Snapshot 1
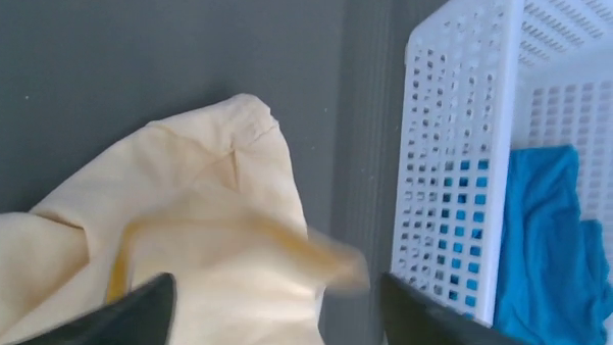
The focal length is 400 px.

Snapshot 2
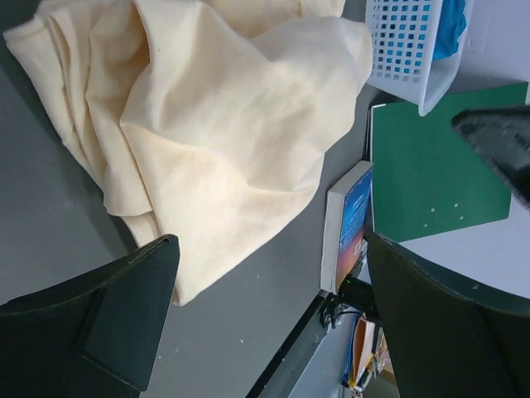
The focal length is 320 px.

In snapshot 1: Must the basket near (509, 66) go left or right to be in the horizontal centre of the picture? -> left
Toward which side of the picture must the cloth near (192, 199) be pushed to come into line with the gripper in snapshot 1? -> right
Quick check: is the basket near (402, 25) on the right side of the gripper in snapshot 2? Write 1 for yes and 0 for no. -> 1
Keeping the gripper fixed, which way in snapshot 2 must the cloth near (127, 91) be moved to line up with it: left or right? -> right
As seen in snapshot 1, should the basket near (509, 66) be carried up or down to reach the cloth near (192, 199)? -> down
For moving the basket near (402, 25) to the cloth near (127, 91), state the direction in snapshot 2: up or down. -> down
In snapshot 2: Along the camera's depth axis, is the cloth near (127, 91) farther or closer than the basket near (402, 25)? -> closer
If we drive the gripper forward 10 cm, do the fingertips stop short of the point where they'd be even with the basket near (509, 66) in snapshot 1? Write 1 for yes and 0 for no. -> 1
